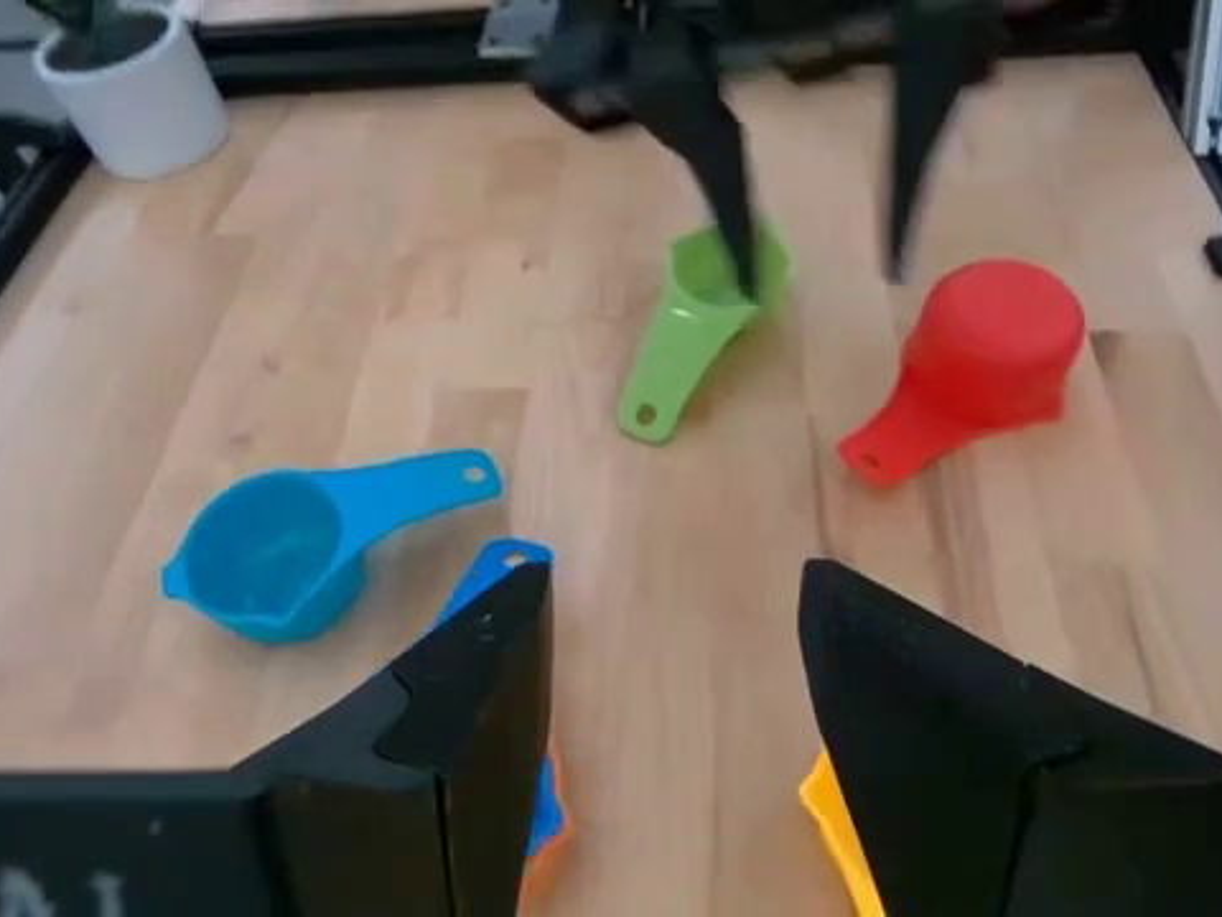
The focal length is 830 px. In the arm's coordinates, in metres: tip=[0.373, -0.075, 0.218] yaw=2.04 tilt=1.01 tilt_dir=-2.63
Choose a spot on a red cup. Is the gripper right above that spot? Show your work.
Red cup: pixel (989, 355)
Going straight down, the gripper lands at: (677, 914)
Offset right in the picture: about 0.149 m
Offset up in the picture: about 0.209 m
Picture right, in the arm's axes = (cos(yaw), sin(yaw)) = (cos(2.04), sin(2.04)) = (-0.452, 0.892)
Picture up, in the arm's axes = (-sin(yaw), cos(yaw)) = (-0.892, -0.452)
Move = offset right * picture right + offset up * picture up = 0.149 * (-0.452, 0.892) + 0.209 * (-0.892, -0.452) = (-0.254, 0.038) m
New position = tip + move = (0.373, -0.075) + (-0.254, 0.038) = (0.119, -0.037) m
Distance to move = sqrt((-0.254)^2 + 0.038^2) = 0.257 m
Lined up (within 0.02 m)? 0.257 >= 0.02, so no
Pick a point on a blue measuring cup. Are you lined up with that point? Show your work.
Blue measuring cup: pixel (266, 569)
Going straight down, the gripper lands at: (677, 914)
Offset right in the picture: about -0.179 m
Offset up in the picture: about 0.139 m
Picture right, in the arm's axes = (cos(yaw), sin(yaw)) = (cos(2.04), sin(2.04)) = (-0.452, 0.892)
Picture up, in the arm's axes = (-sin(yaw), cos(yaw)) = (-0.892, -0.452)
Move = offset right * picture right + offset up * picture up = -0.179 * (-0.452, 0.892) + 0.139 * (-0.892, -0.452) = (-0.043, -0.222) m
New position = tip + move = (0.373, -0.075) + (-0.043, -0.222) = (0.330, -0.297) m
Distance to move = sqrt((-0.043)^2 + (-0.222)^2) = 0.226 m
Lined up (within 0.02 m)? 0.226 >= 0.02, so no
